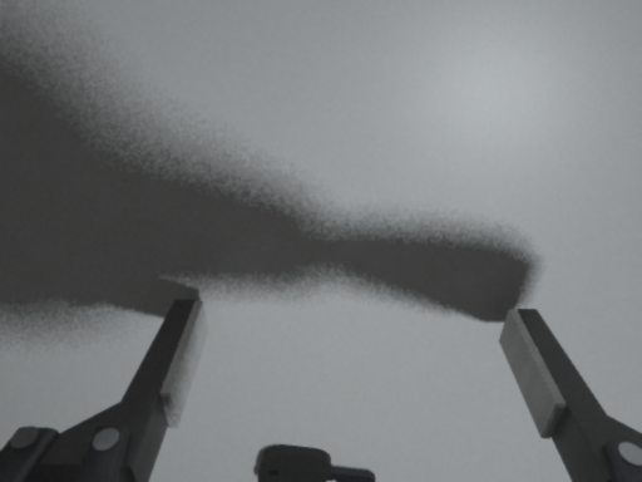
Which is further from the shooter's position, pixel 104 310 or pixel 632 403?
pixel 632 403

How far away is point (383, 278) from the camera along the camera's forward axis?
0.124m

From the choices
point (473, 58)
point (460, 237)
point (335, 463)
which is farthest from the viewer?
point (335, 463)

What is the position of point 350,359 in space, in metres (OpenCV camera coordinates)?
(0.009, 0.037, 0.142)

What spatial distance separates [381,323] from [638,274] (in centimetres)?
7.2

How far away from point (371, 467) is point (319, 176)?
12.6 centimetres

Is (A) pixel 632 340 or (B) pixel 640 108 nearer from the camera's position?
(B) pixel 640 108

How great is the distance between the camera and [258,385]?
0.148 m

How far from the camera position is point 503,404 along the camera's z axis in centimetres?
15.5

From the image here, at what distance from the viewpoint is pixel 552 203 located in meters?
0.112

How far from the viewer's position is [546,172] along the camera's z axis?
0.107 meters

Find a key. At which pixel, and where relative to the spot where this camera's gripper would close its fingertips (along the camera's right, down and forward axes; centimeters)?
(305, 466), offset (-1.5, 6.1, 4.2)

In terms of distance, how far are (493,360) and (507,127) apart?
0.252 feet

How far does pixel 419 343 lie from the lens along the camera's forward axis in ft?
0.453

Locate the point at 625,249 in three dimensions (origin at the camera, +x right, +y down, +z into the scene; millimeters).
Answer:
(80, 2, 120)

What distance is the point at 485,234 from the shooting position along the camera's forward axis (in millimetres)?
116

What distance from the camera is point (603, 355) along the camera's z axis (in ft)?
0.467

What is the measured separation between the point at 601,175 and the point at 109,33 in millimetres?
112
